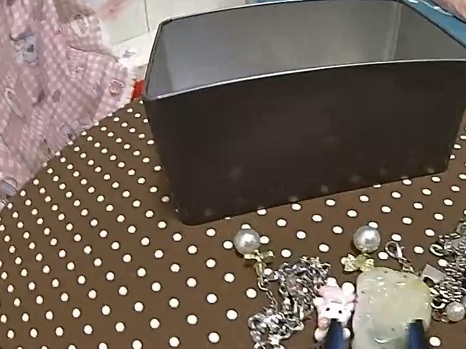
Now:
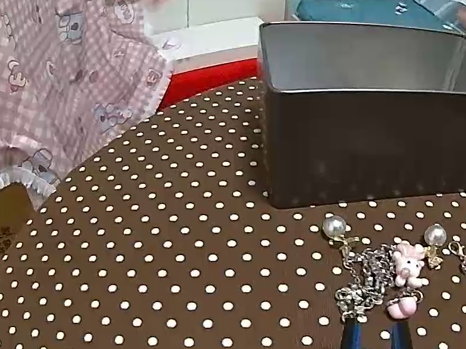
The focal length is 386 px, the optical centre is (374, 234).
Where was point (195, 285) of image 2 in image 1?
[106, 323]
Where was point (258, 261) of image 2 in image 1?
[167, 290]
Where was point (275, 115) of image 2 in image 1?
[158, 124]
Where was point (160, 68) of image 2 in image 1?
[122, 77]
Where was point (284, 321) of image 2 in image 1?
out of view
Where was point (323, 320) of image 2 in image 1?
out of view
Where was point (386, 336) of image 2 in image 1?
out of view
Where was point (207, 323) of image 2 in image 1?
out of view
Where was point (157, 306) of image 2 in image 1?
out of view
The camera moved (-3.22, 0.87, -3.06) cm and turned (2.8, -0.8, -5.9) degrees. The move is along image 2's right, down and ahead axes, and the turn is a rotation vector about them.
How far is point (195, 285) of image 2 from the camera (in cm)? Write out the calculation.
In image 1: (106, 323)
Lens distortion: too large to triangulate
Depth ≈ 15.8 cm
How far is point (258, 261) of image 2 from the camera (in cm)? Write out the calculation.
In image 1: (167, 290)
Lens distortion: too large to triangulate
Depth ≈ 17.3 cm
